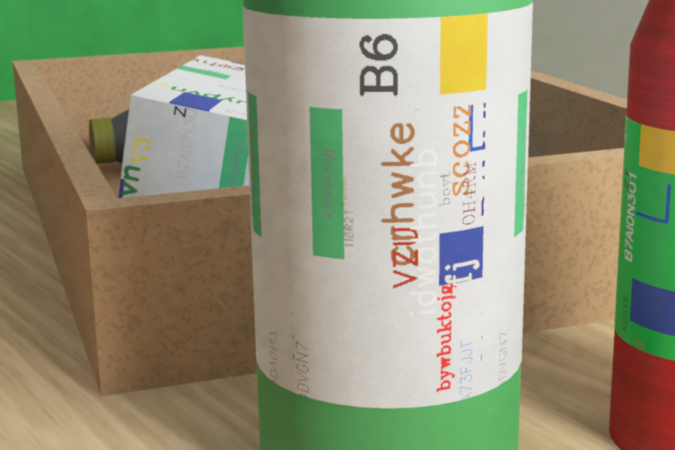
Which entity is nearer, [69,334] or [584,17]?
[69,334]

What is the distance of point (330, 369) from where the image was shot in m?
0.350

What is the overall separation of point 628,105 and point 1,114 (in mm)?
736

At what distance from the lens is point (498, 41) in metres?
0.329

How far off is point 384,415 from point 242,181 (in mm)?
256

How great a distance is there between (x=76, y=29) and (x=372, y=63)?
2.709 feet

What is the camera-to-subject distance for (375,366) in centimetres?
34.5

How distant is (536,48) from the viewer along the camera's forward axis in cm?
98.8

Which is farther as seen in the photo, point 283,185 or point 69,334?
point 69,334

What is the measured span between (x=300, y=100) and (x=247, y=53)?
0.031 meters

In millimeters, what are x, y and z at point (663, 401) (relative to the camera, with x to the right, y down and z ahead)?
(107, 58, 385)

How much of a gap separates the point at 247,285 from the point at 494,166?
0.500 ft

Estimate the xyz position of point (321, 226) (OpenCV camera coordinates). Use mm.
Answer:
(-5, 1, 338)

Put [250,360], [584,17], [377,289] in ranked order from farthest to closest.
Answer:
[584,17], [250,360], [377,289]

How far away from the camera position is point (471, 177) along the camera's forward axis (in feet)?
1.098

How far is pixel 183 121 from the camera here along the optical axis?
1.903 feet

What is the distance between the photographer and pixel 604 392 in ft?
1.477

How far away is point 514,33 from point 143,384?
0.213 metres

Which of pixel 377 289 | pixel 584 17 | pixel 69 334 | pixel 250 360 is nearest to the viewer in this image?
pixel 377 289

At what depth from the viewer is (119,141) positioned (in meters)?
0.767

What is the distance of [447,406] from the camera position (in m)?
0.352

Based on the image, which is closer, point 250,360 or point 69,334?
point 250,360

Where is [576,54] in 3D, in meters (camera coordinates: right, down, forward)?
(0.194, -0.139, 0.951)
